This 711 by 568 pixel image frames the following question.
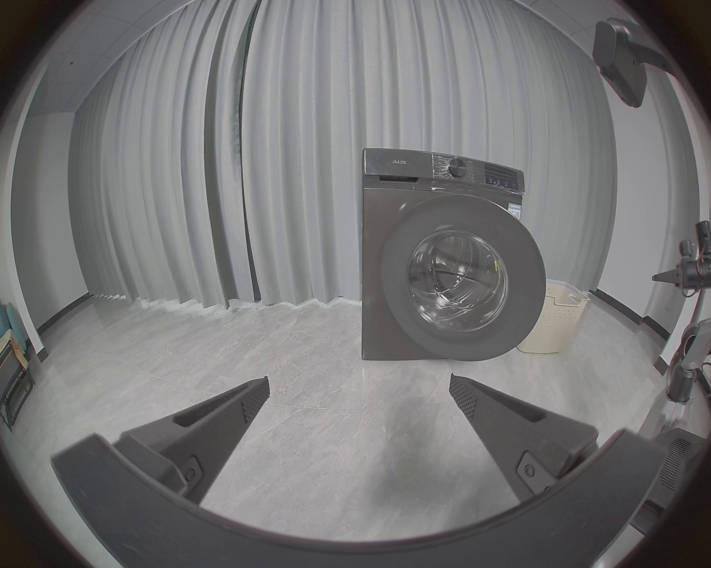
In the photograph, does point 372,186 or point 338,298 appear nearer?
point 372,186

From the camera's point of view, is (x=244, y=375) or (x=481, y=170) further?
(x=244, y=375)

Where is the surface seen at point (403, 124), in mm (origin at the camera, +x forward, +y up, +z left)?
(920, 943, -296)

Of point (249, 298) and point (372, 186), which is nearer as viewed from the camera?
point (372, 186)

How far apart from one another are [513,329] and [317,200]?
110.8cm

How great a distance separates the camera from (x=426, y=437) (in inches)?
20.26

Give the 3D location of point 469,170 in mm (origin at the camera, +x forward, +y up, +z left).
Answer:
(514, 369, -377)

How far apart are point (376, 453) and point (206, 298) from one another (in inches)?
54.72

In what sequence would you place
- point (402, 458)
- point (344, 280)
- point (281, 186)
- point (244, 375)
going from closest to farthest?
1. point (402, 458)
2. point (244, 375)
3. point (281, 186)
4. point (344, 280)

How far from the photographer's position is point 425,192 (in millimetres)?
553

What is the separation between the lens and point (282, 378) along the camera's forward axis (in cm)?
76.4

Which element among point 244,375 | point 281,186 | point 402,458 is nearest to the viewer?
point 402,458

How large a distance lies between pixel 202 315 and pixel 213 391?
30.76 inches

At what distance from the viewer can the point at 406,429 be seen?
0.55 meters

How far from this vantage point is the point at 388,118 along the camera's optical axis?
862mm

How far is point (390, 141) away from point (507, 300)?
1.01 metres

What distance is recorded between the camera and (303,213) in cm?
116.5

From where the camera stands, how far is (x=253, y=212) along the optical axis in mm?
1069

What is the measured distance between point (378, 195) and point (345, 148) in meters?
0.66

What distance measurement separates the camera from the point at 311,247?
1.23 meters

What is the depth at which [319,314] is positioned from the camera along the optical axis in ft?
4.09

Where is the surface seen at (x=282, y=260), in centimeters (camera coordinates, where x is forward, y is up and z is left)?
(122.5, 15.0, 46.7)

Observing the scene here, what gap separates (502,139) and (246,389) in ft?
5.37
